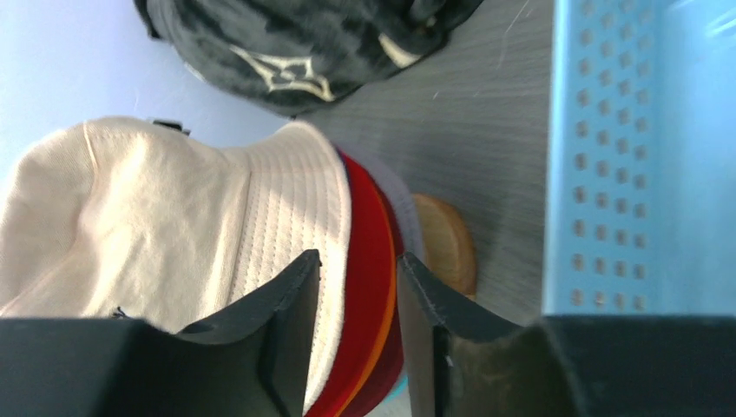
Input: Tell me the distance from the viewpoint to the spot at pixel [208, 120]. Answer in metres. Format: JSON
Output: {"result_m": 0.80}
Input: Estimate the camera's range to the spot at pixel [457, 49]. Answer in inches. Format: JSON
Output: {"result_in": 14}
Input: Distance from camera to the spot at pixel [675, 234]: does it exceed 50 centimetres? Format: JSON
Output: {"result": false}
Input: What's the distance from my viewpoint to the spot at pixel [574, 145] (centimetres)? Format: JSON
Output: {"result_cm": 16}
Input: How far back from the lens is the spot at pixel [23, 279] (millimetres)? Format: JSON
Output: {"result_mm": 174}
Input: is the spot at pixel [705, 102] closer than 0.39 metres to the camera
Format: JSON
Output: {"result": true}
